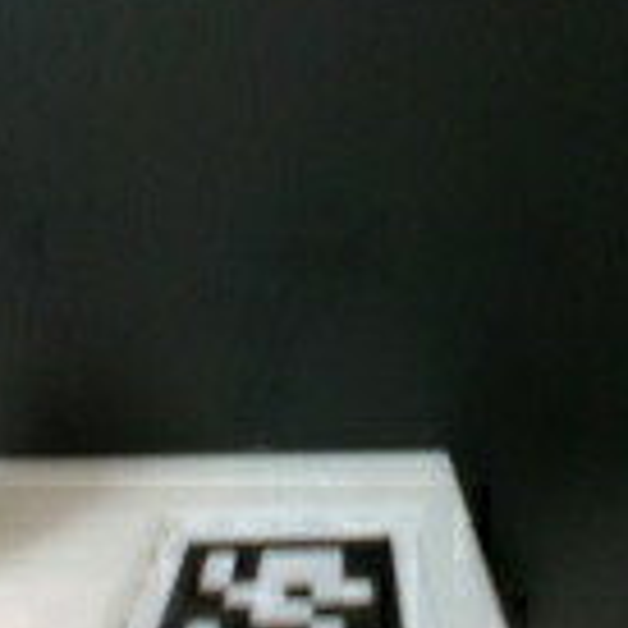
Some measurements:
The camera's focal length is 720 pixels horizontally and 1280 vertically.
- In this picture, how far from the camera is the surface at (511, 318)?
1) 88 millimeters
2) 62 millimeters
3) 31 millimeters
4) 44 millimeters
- 1) 88 millimeters
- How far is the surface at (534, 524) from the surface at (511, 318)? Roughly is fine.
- 16 millimeters
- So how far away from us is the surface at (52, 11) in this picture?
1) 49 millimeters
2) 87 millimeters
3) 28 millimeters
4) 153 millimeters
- 2) 87 millimeters
